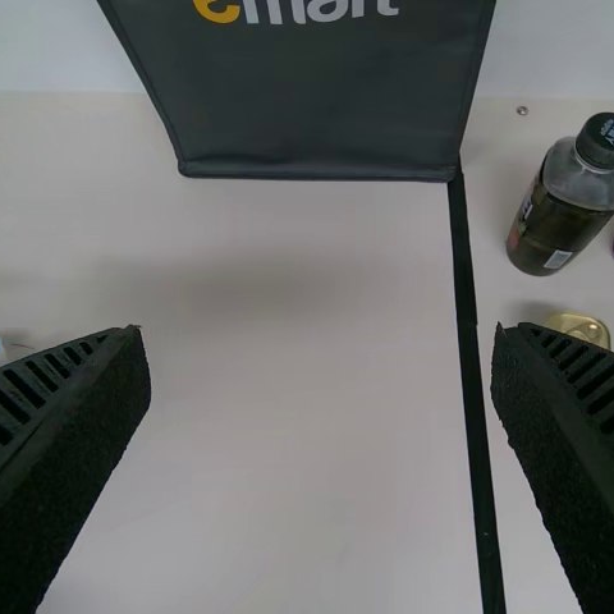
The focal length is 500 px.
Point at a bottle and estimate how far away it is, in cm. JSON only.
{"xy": [578, 188], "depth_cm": 38.5}
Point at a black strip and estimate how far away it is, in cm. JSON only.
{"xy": [462, 293], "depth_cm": 49.0}
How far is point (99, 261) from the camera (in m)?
0.499
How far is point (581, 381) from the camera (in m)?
0.090
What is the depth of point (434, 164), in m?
0.532
